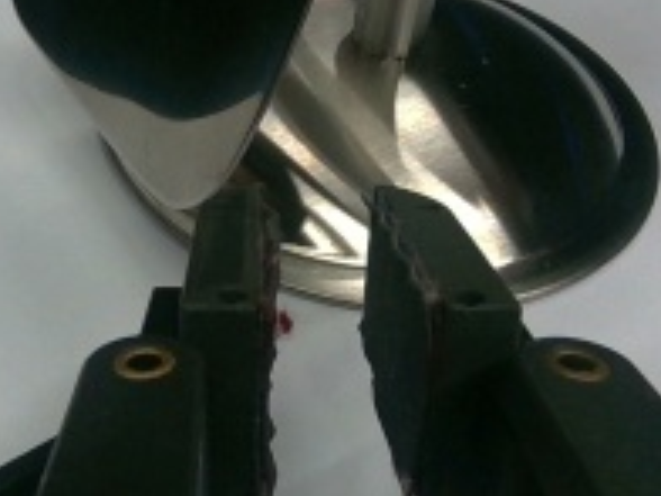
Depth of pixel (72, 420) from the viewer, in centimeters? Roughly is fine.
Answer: around 6 centimeters
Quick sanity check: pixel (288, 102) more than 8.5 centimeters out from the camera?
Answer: yes
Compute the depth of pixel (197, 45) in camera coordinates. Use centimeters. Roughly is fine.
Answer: around 12 centimeters
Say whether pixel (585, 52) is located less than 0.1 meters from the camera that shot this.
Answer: no
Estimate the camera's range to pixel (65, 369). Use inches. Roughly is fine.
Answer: around 5 inches
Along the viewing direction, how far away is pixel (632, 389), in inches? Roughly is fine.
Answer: around 3 inches
